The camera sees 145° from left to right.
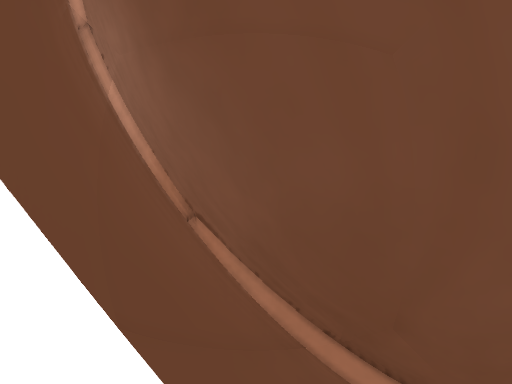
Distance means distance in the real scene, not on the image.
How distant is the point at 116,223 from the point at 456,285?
0.889 ft

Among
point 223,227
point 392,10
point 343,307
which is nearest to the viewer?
point 392,10

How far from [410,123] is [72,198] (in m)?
0.16

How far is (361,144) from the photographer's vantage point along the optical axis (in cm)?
14.9

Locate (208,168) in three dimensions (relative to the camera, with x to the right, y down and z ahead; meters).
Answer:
(-0.139, -0.069, 0.580)

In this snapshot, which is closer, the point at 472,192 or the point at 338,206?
the point at 472,192

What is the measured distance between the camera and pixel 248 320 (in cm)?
9.3

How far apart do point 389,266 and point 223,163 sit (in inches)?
14.86

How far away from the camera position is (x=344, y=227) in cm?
23.9

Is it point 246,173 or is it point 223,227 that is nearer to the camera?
point 246,173

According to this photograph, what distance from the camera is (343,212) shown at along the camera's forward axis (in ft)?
0.73

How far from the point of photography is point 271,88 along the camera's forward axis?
0.19m

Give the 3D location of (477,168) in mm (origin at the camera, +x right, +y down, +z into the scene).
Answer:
(143, -15, 73)

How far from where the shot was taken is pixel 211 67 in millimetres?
238

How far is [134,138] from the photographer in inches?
85.94

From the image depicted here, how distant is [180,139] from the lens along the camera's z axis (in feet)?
2.11

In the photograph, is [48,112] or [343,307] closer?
[48,112]

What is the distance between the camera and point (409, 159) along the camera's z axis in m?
0.12

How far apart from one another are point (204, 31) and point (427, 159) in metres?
0.27

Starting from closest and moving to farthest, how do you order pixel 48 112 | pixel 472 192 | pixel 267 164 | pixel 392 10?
1. pixel 48 112
2. pixel 392 10
3. pixel 472 192
4. pixel 267 164

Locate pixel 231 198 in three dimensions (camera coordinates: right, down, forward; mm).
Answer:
(-71, 19, 586)

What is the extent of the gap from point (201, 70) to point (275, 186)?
8.59 inches

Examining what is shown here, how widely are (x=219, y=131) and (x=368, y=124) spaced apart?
0.906 ft
